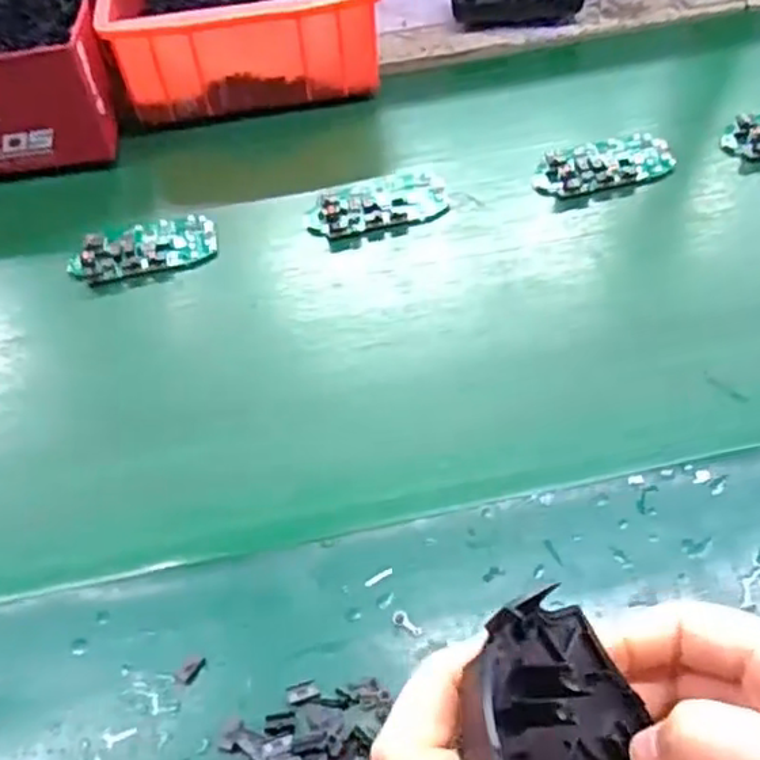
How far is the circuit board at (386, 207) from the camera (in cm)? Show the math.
Edge pixels: (305, 221), (446, 190)
Real span ≈ 10.0 cm
Span in pixels = √((446 - 305)² + (221 - 190)²) = 144 px
Focal length ≈ 800 px
Depth = focal length × real span / span in pixels = 800 × 10.0 / 144 = 55.6 cm
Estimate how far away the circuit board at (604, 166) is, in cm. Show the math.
Edge pixels: (532, 181), (672, 152)
Real span ≈ 10.1 cm
Span in pixels = √((672 - 532)² + (181 - 152)²) = 143 px
Depth = focal length × real span / span in pixels = 800 × 10.1 / 143 = 56.5 cm
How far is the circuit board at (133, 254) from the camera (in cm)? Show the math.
Edge pixels: (66, 267), (217, 237)
Real span ≈ 10.4 cm
Span in pixels = √((217 - 66)² + (267 - 237)²) = 154 px
Depth = focal length × real span / span in pixels = 800 × 10.4 / 154 = 54.0 cm
